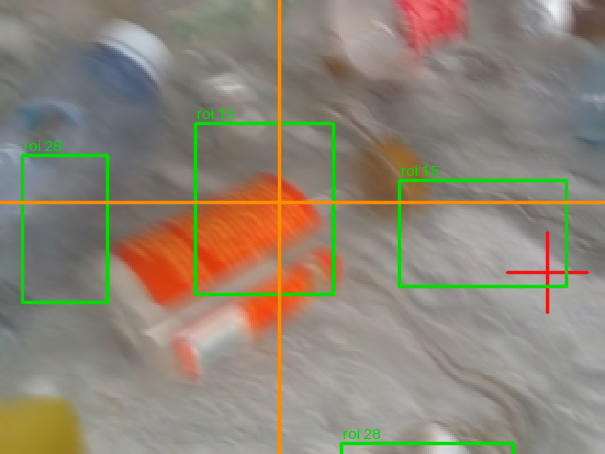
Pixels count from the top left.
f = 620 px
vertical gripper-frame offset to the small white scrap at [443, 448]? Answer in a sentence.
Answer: Offset is 164 mm down.
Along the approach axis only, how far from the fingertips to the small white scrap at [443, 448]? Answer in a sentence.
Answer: It's 148 mm.
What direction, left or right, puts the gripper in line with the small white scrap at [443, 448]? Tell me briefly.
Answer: Right, that's it.
